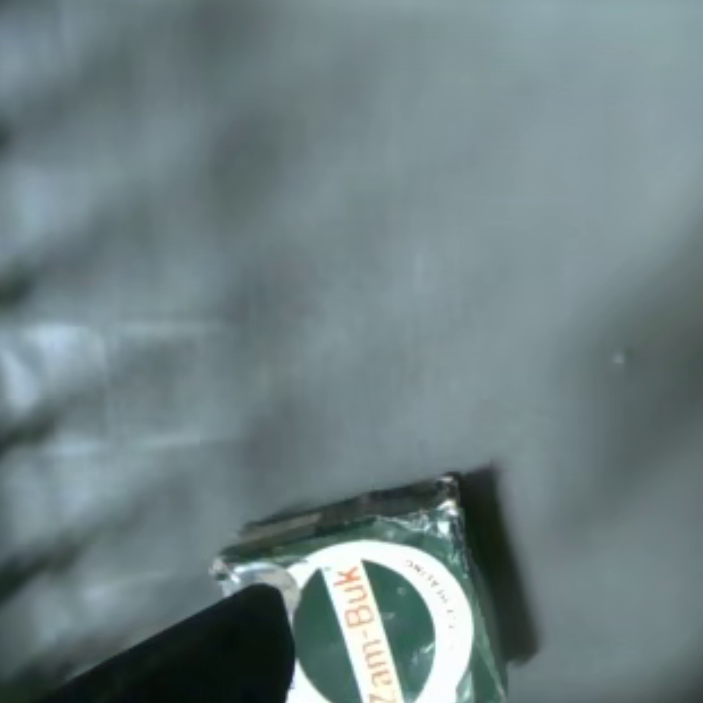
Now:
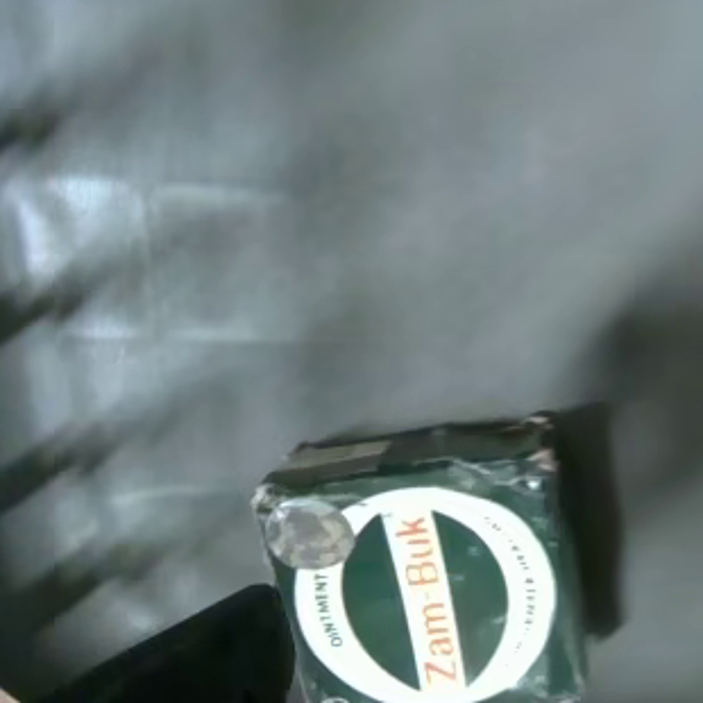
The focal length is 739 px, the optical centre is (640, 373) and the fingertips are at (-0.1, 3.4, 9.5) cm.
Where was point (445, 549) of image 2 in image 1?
[376, 593]
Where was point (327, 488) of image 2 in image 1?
[274, 552]
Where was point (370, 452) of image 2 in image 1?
[307, 521]
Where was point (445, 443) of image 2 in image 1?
[369, 505]
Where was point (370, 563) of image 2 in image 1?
[315, 612]
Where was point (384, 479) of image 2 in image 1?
[320, 539]
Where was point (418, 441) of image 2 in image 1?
[346, 507]
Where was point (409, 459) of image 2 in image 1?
[340, 520]
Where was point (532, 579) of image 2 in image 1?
[452, 609]
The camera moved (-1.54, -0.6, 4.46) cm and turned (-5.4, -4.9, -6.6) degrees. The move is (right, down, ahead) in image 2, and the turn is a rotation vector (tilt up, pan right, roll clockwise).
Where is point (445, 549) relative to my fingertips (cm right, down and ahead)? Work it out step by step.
Match in image 1: (376, 593)
Lens distortion: small
Without the rotation = (376, 593) rotated by (5.4, 4.9, 6.6) degrees = (432, 488)
Shift in y = 488 - 549 = -61 px
Pixels from centre = 488 - 373 = 115 px
Depth = (focal length * move down - pixels from centre * move ahead) / shift = (739 * (-0.6) - 115 * 4.46) / (-61) = (-443.4 - 512.9) / (-61) = -956.3 / (-61) = 15.7 cm
Right of the camera = (x - centre x) * depth / focal length = (445 - 640) * 15.7 / 739 = -4.1 cm
Down from the camera = (y - centre y) * depth / focal length = (549 - 373) * 15.7 / 739 = 3.7 cm
Offset = (right, down, depth) - fingertips = (-4.1, 3.7, 15.7) - (-0.1, 3.4, 9.5) = (-4.0, 0.3, 6.2) cm
Between the fingers? no
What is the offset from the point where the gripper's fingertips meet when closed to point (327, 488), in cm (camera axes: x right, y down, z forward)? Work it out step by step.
Match in image 1: (274, 552)
Lens distortion: small
Without the rotation = (274, 552) rotated by (5.4, 4.9, 6.6) degrees = (341, 437)
Shift in y = 437 - 488 = -51 px
Pixels from centre = 437 - 373 = 64 px
Depth = (focal length * move down - pixels from centre * move ahead) / shift = (739 * (-0.6) - 64 * 4.46) / (-51) = (-443.4 - 285.44) / (-51) = -728.84 / (-51) = 14.3 cm
Right of the camera = (x - centre x) * depth / focal length = (327 - 640) * 14.3 / 739 = -6.1 cm
Down from the camera = (y - centre y) * depth / focal length = (488 - 373) * 14.3 / 739 = 2.2 cm
Offset = (right, down, depth) - fingertips = (-6.1, 2.2, 14.3) - (-0.1, 3.4, 9.5) = (-6.0, -1.2, 4.8) cm
Between the fingers? no
